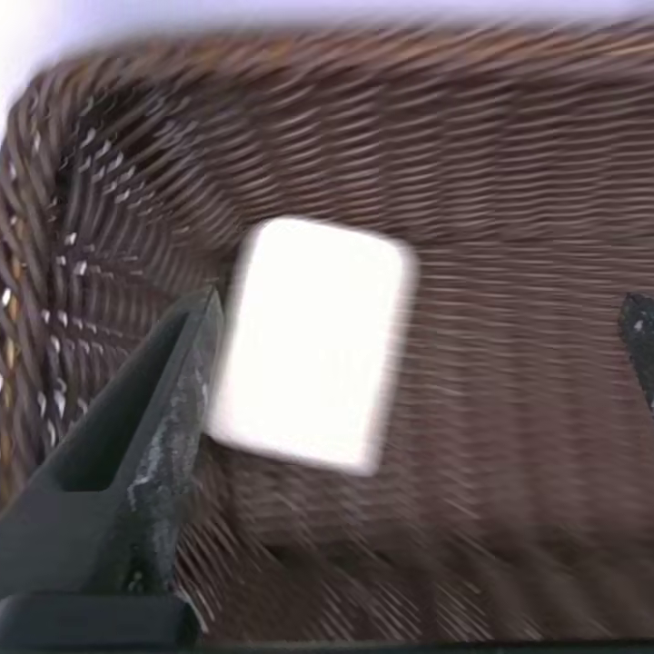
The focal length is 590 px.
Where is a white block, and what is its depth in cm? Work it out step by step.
Pixel: (324, 284)
Edges: (288, 459), (334, 226)
Size in the image = sqrt((334 - 288)^2 + (459 - 226)^2) = 237 px
Actual size ≈ 10.5 cm
Distance from the camera = focal length * actual size / size in the image = 590 * 10.5 / 237 = 26.1 cm
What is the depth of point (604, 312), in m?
0.261
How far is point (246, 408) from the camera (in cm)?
25.3
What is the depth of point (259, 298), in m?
0.261
